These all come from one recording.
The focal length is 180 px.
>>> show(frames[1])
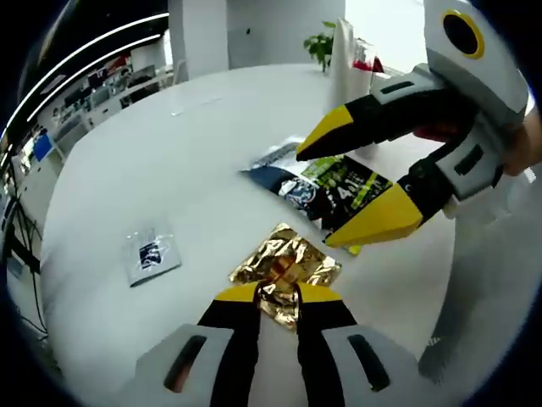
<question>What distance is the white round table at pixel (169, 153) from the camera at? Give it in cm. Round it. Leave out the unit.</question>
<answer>24</answer>
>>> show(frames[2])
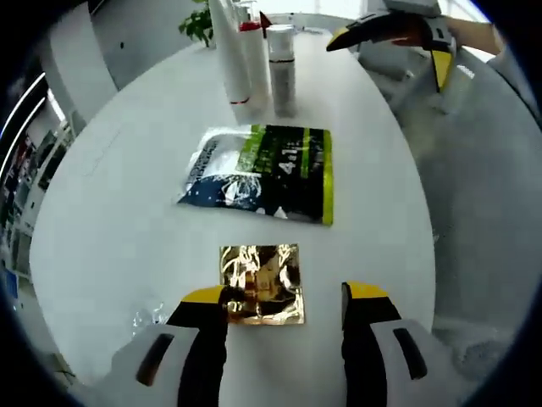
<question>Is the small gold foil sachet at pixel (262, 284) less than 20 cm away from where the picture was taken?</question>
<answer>yep</answer>
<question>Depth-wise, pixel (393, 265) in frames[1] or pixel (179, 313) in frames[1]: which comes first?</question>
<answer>pixel (179, 313) in frames[1]</answer>
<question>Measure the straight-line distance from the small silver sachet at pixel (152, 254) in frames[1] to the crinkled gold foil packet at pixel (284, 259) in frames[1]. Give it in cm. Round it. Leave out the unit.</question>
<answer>12</answer>
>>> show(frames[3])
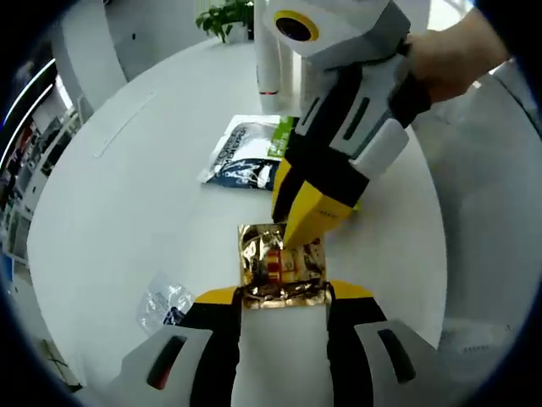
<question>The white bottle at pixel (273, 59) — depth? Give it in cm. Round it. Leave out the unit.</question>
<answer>16</answer>
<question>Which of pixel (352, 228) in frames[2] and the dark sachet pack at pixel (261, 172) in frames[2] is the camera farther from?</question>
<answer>dark sachet pack at pixel (261, 172) in frames[2]</answer>
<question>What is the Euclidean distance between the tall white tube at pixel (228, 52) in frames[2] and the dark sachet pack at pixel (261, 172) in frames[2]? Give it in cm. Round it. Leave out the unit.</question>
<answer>14</answer>
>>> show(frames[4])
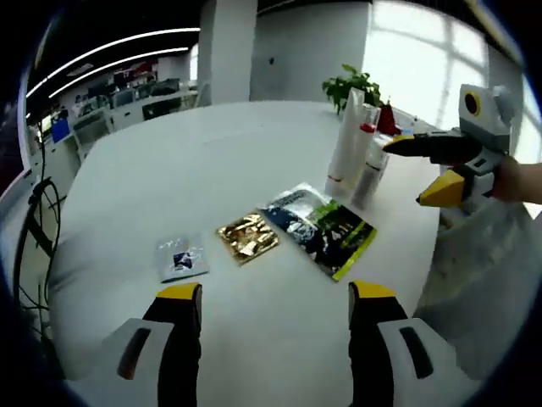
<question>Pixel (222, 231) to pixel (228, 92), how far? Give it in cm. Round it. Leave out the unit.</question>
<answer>296</answer>
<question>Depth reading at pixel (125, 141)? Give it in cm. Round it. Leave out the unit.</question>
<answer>49</answer>
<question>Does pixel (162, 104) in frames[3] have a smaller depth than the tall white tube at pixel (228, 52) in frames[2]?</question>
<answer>nope</answer>
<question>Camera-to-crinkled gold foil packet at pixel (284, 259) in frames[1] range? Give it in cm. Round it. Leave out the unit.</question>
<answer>14</answer>
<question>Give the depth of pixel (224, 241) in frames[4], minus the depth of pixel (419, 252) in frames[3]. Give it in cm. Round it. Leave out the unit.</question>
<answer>10</answer>
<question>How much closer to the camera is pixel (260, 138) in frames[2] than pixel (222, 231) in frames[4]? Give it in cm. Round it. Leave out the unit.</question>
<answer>3</answer>
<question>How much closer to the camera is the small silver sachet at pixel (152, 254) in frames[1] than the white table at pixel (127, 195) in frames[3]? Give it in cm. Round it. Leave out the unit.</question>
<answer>4</answer>
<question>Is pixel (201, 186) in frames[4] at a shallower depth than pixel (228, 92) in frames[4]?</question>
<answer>yep</answer>
